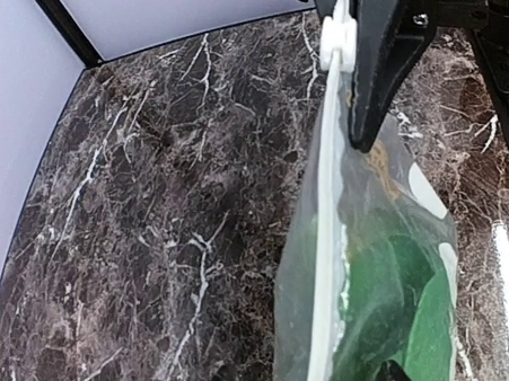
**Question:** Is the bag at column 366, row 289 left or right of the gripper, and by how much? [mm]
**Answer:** Right 15 mm.

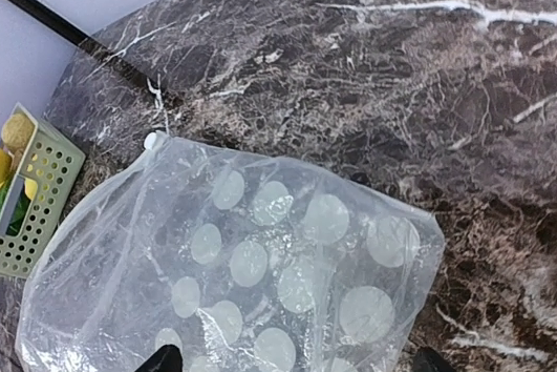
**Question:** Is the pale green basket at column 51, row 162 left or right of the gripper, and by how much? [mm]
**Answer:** Left 303 mm.

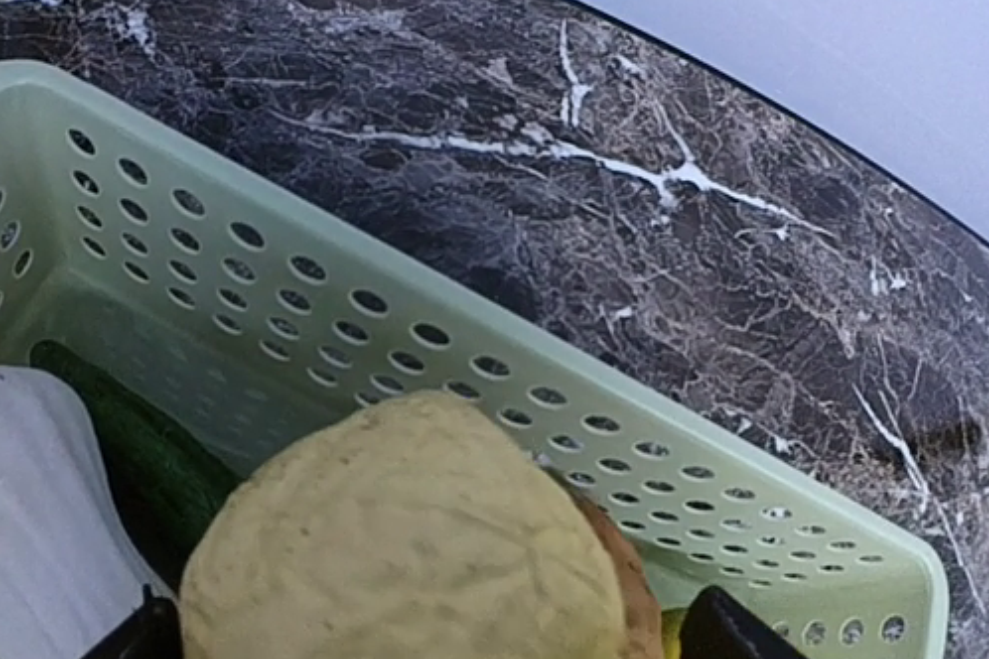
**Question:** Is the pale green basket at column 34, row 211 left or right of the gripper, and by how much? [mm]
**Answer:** Left 105 mm.

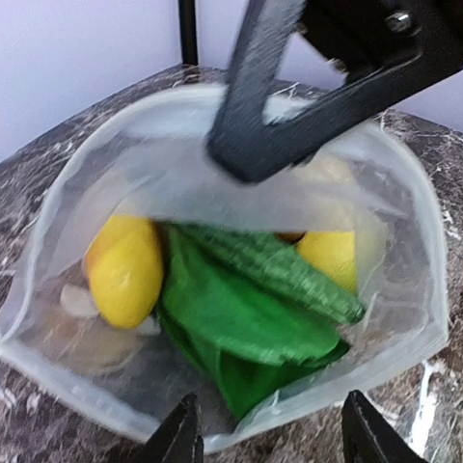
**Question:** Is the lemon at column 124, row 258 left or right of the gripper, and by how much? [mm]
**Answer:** Left 82 mm.

